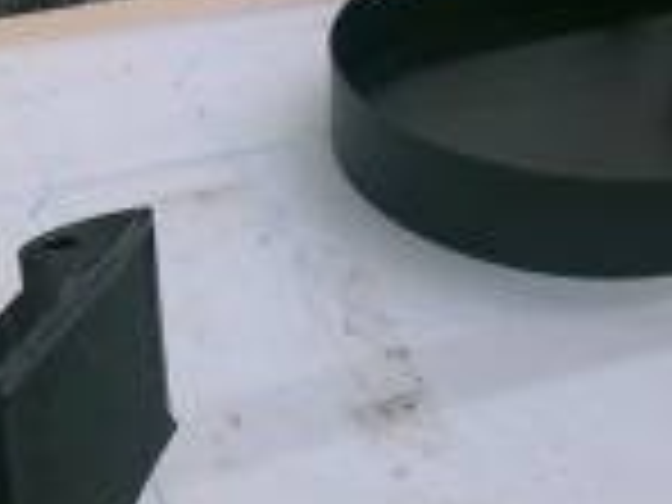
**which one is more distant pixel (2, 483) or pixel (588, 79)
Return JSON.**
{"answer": "pixel (588, 79)"}

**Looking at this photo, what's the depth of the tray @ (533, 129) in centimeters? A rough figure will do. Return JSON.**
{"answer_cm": 31}

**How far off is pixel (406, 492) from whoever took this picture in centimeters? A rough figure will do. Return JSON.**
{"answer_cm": 20}

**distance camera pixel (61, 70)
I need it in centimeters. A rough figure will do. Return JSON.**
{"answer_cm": 35}

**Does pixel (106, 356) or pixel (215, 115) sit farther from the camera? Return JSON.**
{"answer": "pixel (215, 115)"}

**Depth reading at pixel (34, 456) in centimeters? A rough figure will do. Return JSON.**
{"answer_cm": 8}

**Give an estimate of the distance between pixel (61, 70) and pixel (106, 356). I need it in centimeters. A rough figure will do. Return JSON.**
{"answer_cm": 28}

